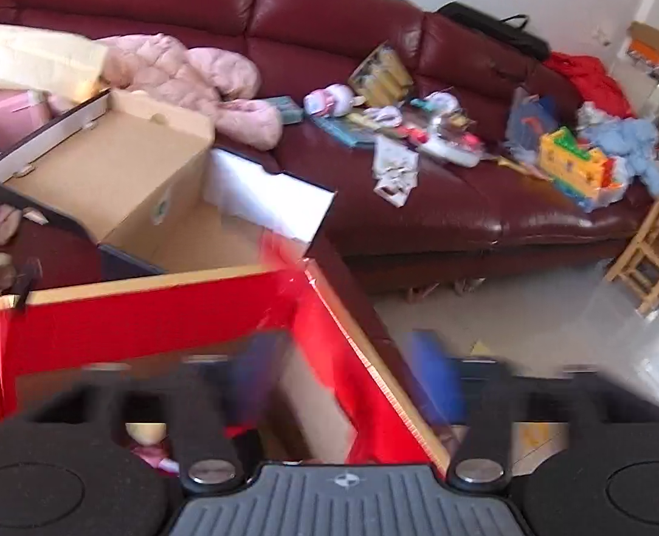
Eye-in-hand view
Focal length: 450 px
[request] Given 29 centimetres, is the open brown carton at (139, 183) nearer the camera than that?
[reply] no
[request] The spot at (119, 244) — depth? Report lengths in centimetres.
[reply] 52.6
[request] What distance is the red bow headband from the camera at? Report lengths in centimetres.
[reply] red bow headband not visible
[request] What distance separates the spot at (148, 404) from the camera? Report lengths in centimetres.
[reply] 8.2
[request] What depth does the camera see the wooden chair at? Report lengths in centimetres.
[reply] 208.0
